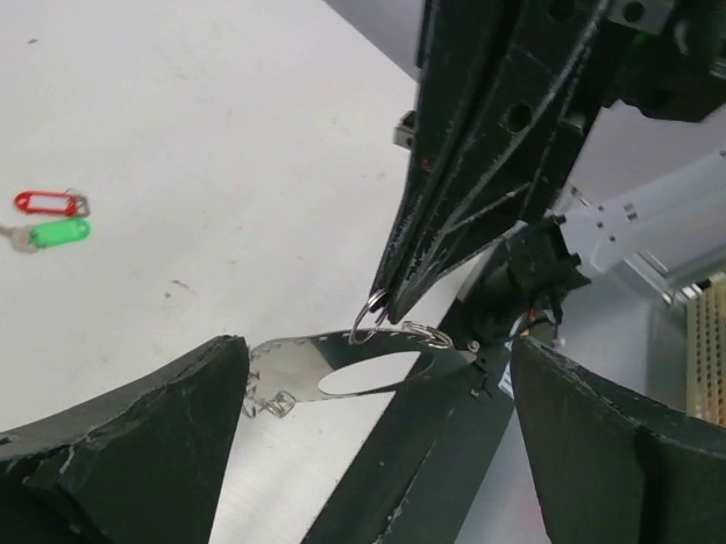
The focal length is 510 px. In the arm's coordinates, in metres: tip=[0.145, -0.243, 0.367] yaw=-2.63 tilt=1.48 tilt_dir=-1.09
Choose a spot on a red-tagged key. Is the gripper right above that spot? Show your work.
Red-tagged key: pixel (34, 202)
Spot straight below the gripper: (238, 524)
Offset right in the image ~ -0.226 m
Offset up in the image ~ 0.244 m
Image right, in the arm's axes = (cos(yaw), sin(yaw)) = (cos(-2.63), sin(-2.63)) = (-0.872, -0.490)
Image up, in the arm's axes = (-sin(yaw), cos(yaw)) = (0.490, -0.872)
Move = offset right * image right + offset up * image up = -0.226 * (-0.872, -0.490) + 0.244 * (0.490, -0.872) = (0.317, -0.102) m
Target = tip + move = (0.145, -0.243) + (0.317, -0.102) = (0.462, -0.345) m
Length of the move = sqrt(0.317**2 + (-0.102)**2) = 0.333 m
Lined up (within 0.02 m)? 0.333 >= 0.02, so no
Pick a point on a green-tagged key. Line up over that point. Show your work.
Green-tagged key: pixel (64, 231)
Spot straight below the gripper: (238, 524)
Offset right in the image ~ -0.195 m
Offset up in the image ~ 0.222 m
Image right, in the arm's axes = (cos(yaw), sin(yaw)) = (cos(-2.63), sin(-2.63)) = (-0.872, -0.490)
Image up, in the arm's axes = (-sin(yaw), cos(yaw)) = (0.490, -0.872)
Move = offset right * image right + offset up * image up = -0.195 * (-0.872, -0.490) + 0.222 * (0.490, -0.872) = (0.279, -0.098) m
Target = tip + move = (0.145, -0.243) + (0.279, -0.098) = (0.424, -0.341) m
Length of the move = sqrt(0.279**2 + (-0.098)**2) = 0.296 m
Lined up already (within 0.02 m)? 0.296 >= 0.02, so no
